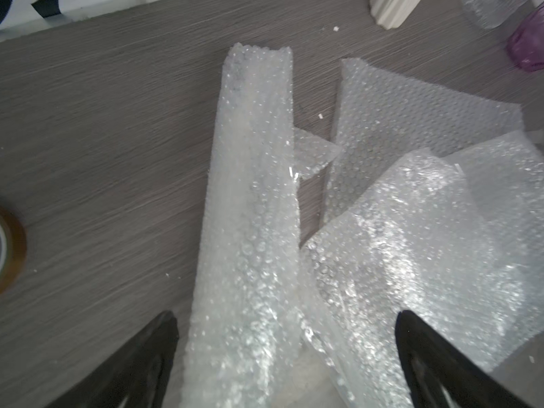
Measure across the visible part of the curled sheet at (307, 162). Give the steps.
Actual size ≈ 5.0 cm
Opposite edges: (300, 179), (319, 136)
Size in the image = sqrt((319 - 300)^2 + (179 - 136)^2) = 47 px
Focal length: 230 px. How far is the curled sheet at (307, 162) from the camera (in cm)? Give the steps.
Distance = focal length * actual size / size in the image = 230 * 5.0 / 47 = 24.5 cm
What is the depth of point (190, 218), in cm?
24.8
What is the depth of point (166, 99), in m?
0.263
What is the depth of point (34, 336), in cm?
20.9
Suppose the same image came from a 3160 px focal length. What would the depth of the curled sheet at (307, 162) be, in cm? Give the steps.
Distance = focal length * actual size / size in the image = 3160 * 5.0 / 47 = 336.2 cm
